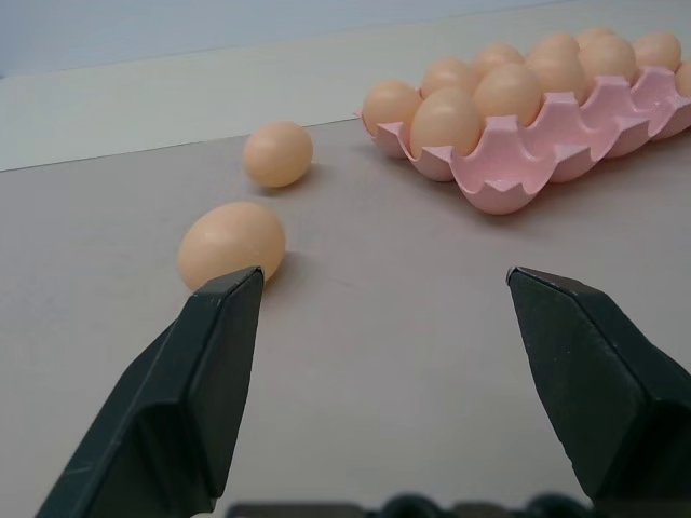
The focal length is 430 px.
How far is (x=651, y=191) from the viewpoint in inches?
8.96

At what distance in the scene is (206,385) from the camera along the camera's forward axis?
0.212 ft

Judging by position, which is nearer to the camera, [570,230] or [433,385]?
[433,385]

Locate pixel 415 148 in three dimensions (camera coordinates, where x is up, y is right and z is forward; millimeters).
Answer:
(64, 40, 244)

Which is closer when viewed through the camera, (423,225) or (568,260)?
(568,260)

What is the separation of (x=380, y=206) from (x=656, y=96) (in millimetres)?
185

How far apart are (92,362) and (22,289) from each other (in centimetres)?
7.6

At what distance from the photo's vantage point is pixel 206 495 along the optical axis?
68 millimetres

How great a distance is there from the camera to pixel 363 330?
169 mm

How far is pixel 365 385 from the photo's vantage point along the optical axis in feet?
0.48

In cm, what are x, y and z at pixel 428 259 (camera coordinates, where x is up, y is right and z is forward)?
(0.0, 3.9, 20.1)

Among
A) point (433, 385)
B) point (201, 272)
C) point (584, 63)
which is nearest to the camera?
point (433, 385)

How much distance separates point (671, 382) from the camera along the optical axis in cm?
6.0

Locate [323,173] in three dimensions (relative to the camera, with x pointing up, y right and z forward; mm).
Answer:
(58, -15, 281)

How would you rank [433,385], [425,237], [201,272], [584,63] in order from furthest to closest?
[584,63] > [425,237] > [201,272] > [433,385]

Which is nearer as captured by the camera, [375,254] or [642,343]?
[642,343]

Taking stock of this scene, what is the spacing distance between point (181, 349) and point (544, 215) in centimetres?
20.5

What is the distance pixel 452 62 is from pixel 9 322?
11.55 inches

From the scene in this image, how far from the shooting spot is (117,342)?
0.17 metres

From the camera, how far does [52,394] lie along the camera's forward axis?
0.505 ft

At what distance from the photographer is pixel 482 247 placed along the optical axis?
0.20 metres

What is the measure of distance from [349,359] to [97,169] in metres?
0.27

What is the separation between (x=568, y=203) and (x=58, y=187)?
1.093 feet
